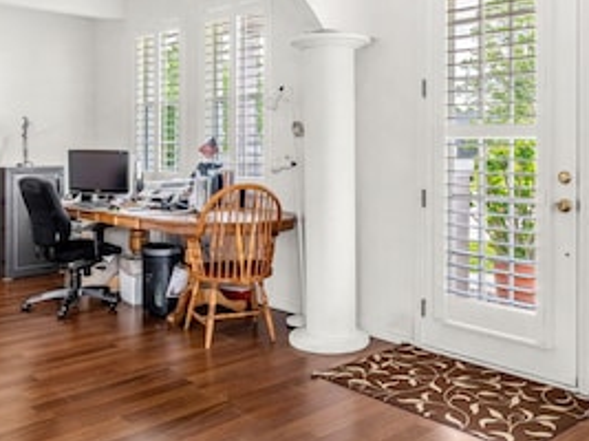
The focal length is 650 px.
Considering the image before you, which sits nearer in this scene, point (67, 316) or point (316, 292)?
point (316, 292)

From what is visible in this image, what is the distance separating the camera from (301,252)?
466 cm

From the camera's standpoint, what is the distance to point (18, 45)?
20.9 ft

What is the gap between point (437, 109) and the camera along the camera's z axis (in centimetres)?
372

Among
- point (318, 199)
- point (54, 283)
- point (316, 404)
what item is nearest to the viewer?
point (316, 404)

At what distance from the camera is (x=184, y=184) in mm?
5282

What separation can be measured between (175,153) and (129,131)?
86cm

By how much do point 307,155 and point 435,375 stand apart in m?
1.44

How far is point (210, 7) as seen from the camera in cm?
536

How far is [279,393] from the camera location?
3.31 m

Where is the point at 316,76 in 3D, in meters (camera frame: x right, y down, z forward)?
(0.13, -0.88, 3.82)

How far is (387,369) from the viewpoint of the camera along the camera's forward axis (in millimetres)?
3639

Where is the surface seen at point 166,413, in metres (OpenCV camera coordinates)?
(-0.58, 0.86, 3.07)

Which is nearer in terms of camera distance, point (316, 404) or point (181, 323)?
point (316, 404)

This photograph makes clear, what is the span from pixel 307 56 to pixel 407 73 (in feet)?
2.00

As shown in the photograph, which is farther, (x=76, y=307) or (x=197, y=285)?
(x=76, y=307)

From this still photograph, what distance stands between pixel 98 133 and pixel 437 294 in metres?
4.49

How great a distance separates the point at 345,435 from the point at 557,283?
1.35 m

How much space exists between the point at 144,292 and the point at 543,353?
2796 millimetres

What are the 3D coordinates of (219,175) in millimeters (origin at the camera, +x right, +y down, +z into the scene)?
(-568, -359, 4904)

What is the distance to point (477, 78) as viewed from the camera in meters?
3.51

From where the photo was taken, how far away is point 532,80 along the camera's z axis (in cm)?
329

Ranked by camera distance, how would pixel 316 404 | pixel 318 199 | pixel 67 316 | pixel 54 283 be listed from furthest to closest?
pixel 54 283 → pixel 67 316 → pixel 318 199 → pixel 316 404
